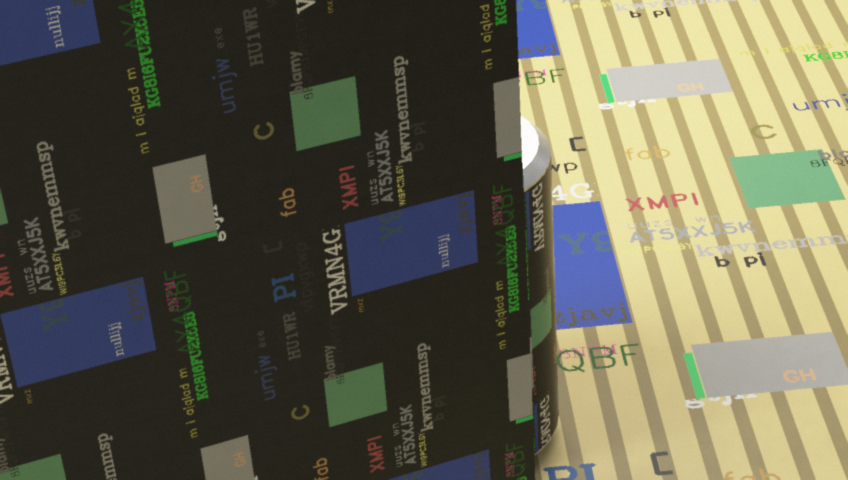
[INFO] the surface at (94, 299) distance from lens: 502 millimeters
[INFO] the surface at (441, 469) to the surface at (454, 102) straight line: 128 millimeters
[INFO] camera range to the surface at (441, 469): 580 millimeters
